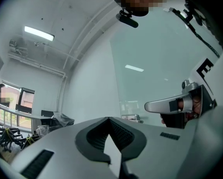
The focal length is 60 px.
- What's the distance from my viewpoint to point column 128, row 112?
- 50.5cm
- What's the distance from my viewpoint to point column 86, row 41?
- 168.5cm
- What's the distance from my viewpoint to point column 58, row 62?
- 225.3cm
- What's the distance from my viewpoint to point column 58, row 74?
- 218.5cm
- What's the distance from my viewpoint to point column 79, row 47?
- 179.5cm
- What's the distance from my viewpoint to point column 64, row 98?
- 229.0cm
